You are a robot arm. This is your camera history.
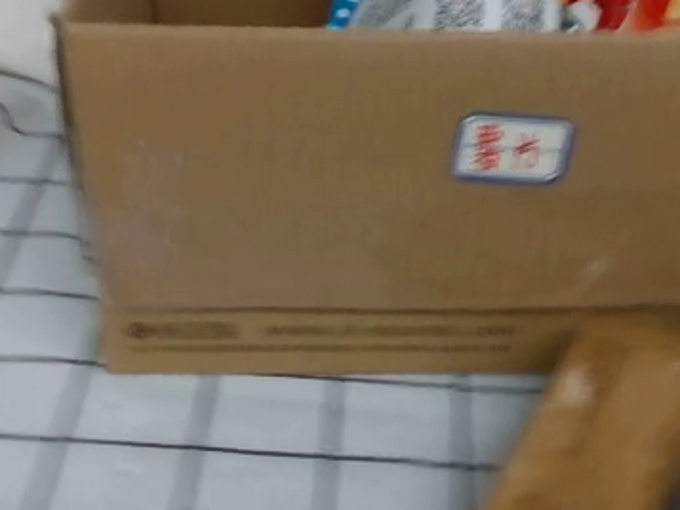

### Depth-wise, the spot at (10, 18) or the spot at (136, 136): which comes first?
The spot at (136, 136) is closer.

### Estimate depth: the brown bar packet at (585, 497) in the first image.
Somewhere near 36.0cm.

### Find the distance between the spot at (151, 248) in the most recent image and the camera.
Somewhere near 38.5cm.

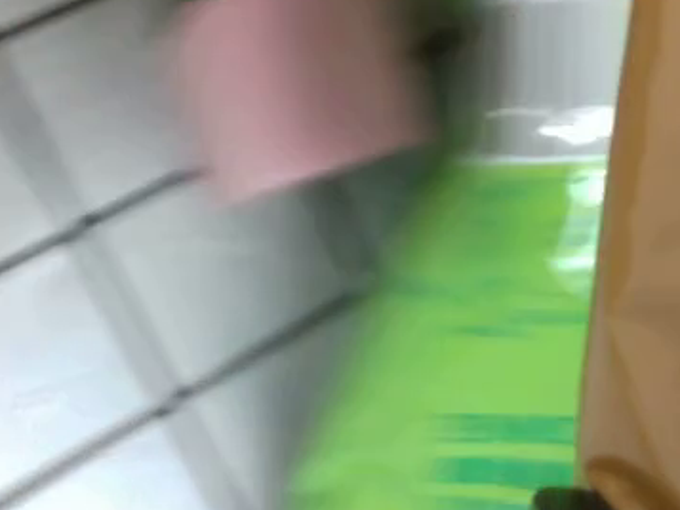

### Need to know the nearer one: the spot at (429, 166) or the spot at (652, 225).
I'd say the spot at (652, 225).

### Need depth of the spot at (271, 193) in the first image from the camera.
It's roughly 37.2cm from the lens.

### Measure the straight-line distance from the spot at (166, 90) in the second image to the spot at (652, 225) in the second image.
Best guess: 16.1cm.

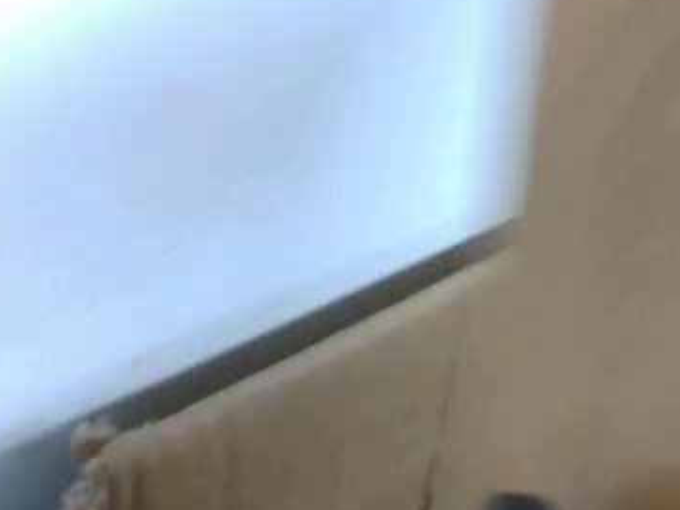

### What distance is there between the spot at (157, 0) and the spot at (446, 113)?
Best guess: 7.5cm.

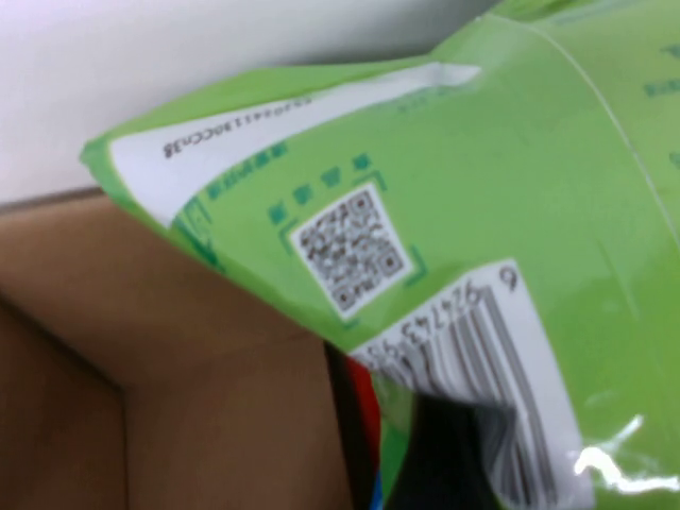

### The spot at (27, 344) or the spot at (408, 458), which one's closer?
That's the spot at (408, 458).

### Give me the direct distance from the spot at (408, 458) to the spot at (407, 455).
Straight line: 0.1cm.

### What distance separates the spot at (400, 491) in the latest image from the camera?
Estimated at 7.6cm.

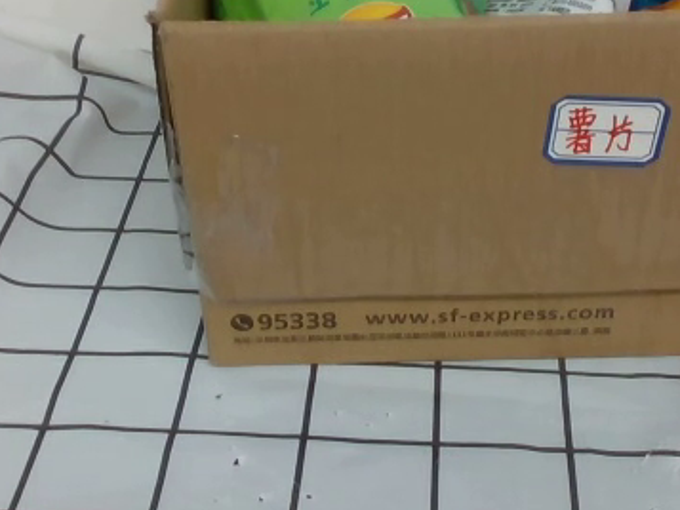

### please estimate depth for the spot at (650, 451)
The spot at (650, 451) sits about 40.5cm away.

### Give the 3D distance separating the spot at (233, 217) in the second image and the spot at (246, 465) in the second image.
They're about 5.3cm apart.

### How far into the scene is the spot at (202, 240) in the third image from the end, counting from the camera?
21.4cm or so.

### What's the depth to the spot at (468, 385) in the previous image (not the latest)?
Roughly 9.2cm.

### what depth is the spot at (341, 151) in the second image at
The spot at (341, 151) in the second image sits about 22.7cm away.

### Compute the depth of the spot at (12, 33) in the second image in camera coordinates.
That's 23.8cm.

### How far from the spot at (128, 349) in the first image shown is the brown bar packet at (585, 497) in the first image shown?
That's roughly 17.1cm.

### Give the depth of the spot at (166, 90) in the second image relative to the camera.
Its depth is about 24.6cm.

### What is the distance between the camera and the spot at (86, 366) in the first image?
Around 43.4cm.

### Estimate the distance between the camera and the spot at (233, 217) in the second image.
24.8cm.

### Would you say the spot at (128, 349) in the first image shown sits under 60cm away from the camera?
Yep.

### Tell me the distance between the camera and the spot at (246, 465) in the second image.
24.3cm from the camera.

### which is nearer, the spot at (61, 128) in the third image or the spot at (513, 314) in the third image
The spot at (61, 128) in the third image is in front.

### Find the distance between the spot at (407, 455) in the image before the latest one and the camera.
I'd say 8.5cm.

